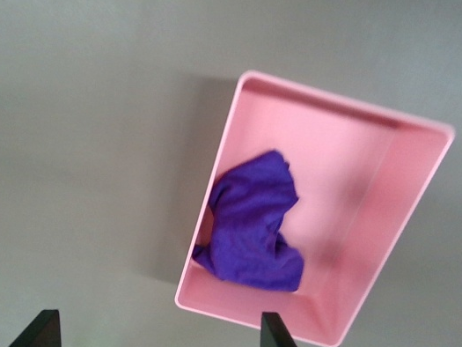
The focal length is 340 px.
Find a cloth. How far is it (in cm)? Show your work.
Position in the image: (254, 225)
Opposite edges: (242, 284), (274, 149)
Span in pixels = √((274 - 242)² + (284 - 149)²) = 139 px
True span ≈ 21.1 cm
Distance = focal length × true span / span in pixels = 340 × 21.1 / 139 = 51.6 cm
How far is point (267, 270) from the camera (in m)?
0.511
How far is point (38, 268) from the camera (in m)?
0.599
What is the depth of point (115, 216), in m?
0.550
